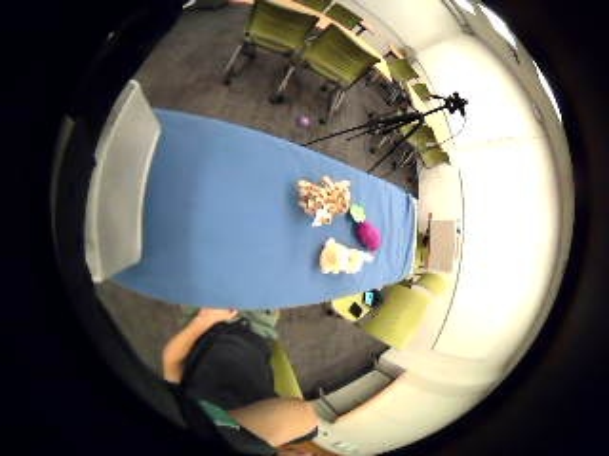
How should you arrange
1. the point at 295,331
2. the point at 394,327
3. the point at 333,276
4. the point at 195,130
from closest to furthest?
the point at 195,130 → the point at 333,276 → the point at 394,327 → the point at 295,331

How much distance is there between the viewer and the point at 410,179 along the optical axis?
2.255m

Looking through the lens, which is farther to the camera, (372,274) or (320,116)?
(320,116)

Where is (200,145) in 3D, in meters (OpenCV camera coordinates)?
(-0.240, -0.165, 0.245)

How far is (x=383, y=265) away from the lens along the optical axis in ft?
1.909

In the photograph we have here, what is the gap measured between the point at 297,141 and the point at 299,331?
73.95 inches

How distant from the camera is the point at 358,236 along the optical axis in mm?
482

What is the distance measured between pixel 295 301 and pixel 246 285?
14.4 cm

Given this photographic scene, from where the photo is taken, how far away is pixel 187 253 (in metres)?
0.230

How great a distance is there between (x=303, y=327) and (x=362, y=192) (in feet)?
4.831

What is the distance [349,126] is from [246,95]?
1210 mm

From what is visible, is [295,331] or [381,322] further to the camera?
[295,331]

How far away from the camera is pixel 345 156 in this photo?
1.475 metres

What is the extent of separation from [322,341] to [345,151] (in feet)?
7.371

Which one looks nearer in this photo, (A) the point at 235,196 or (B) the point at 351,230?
(A) the point at 235,196

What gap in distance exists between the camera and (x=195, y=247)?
0.787 ft

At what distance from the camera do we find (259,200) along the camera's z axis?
318 millimetres

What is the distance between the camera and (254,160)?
1.022ft

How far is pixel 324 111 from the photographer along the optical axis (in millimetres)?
1355

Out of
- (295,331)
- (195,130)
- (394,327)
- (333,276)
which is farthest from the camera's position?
(295,331)

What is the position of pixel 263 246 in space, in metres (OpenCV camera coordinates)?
(-0.105, 0.061, 0.319)

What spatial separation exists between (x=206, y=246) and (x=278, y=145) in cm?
29.6

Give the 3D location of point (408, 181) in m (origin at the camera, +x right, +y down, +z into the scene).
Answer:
(1.784, -0.688, 2.214)
